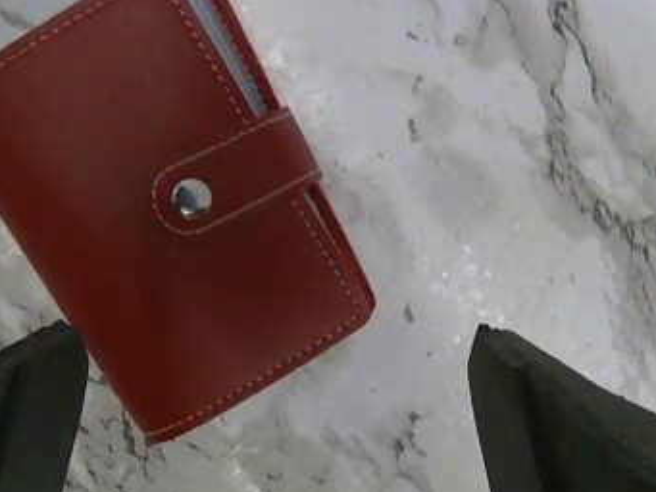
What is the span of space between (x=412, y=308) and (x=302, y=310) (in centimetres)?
4.6

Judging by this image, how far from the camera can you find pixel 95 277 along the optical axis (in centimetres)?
18.5

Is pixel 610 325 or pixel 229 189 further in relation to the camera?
pixel 610 325

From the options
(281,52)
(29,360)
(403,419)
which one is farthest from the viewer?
(403,419)

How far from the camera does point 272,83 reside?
8.22 inches

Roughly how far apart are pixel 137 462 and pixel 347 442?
2.50 inches

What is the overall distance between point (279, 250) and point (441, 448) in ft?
0.298

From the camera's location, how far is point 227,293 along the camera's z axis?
18.9cm

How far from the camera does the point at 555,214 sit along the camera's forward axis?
227 mm

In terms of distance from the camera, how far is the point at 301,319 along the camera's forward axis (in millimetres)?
193

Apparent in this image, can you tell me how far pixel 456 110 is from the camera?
0.716ft

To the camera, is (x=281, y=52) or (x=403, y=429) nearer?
(x=281, y=52)

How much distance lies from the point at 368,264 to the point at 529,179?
0.177 ft

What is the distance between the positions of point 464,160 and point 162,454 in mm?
125

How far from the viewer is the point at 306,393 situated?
0.227 meters

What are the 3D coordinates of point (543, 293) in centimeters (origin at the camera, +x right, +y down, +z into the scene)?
(6.6, 1.4, 23.1)

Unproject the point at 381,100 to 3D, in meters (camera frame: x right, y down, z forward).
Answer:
(0.015, -0.041, 0.215)

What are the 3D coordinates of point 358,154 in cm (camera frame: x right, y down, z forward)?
(0.9, -2.6, 21.6)

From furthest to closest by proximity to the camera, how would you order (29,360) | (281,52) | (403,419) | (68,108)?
(403,419) > (281,52) > (68,108) > (29,360)

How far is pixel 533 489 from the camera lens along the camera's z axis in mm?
111

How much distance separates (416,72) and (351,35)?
0.070 ft

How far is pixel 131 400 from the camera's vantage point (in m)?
0.195

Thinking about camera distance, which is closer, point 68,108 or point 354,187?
point 68,108
